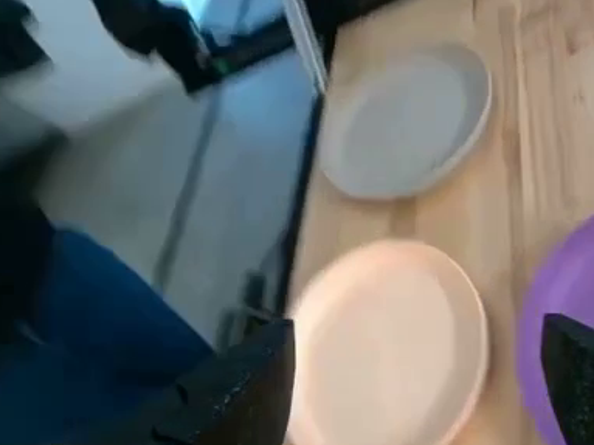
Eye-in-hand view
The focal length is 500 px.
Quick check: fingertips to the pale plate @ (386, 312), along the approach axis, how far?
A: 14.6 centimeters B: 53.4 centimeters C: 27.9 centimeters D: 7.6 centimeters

C

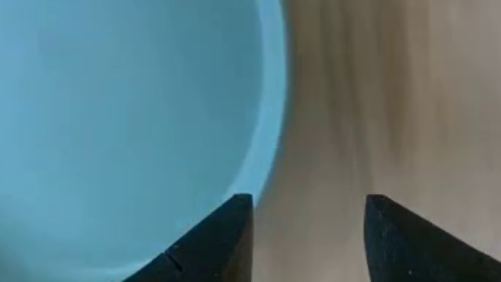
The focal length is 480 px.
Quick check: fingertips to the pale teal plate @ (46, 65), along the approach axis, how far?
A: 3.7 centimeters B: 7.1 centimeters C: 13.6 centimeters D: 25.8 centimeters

B

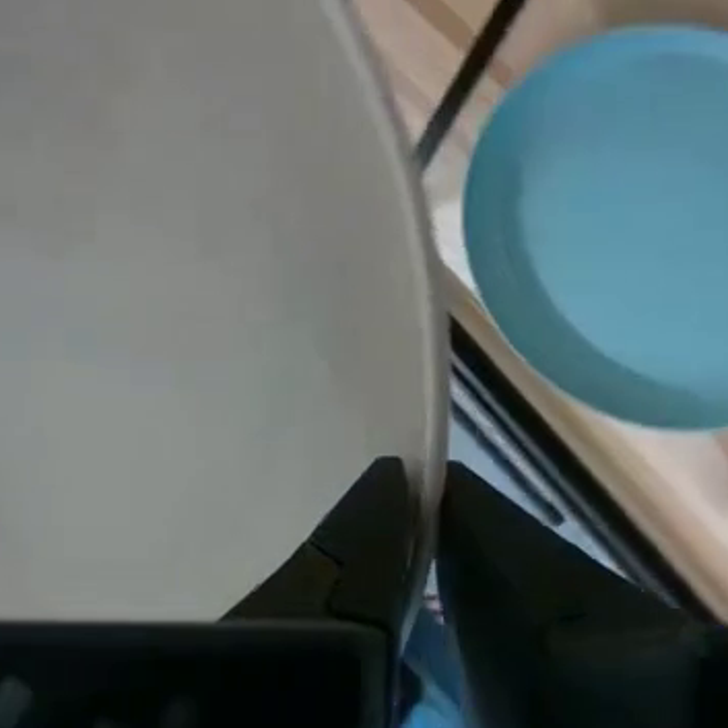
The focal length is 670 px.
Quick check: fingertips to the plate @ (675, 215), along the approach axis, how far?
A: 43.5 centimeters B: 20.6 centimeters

B

